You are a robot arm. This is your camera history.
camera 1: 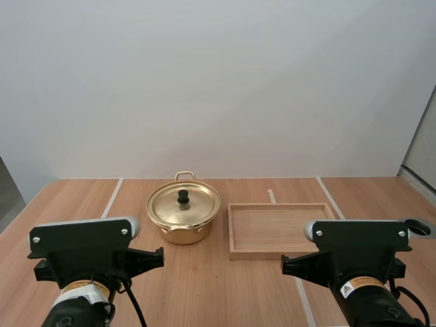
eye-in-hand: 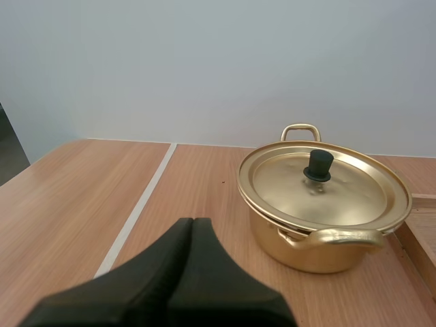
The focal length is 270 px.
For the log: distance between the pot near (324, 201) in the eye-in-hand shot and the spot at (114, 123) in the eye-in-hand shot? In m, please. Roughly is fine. roughly 0.41 m
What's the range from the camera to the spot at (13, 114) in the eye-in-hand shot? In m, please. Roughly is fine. roughly 0.52 m
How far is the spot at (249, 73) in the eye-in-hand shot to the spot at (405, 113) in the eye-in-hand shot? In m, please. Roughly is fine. roughly 0.26 m
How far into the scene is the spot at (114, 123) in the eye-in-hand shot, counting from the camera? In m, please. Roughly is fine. roughly 0.50 m
